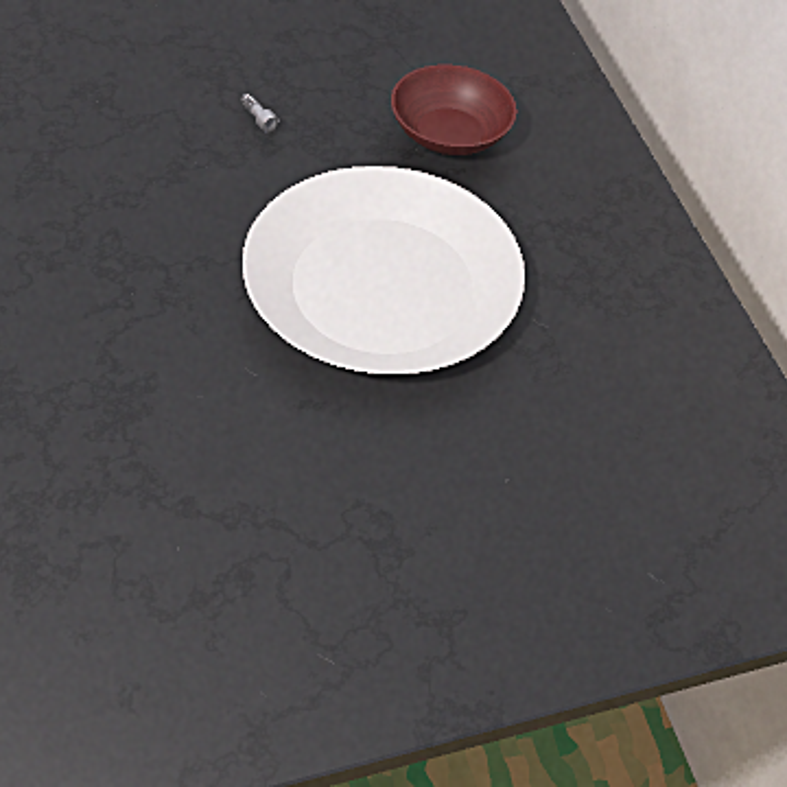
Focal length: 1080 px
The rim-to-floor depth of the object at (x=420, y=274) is 26 mm.
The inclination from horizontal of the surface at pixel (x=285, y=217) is 35°.
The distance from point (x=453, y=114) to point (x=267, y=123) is 184 mm.
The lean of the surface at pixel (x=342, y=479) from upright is 90°.
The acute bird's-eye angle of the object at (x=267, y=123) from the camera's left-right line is 53°.
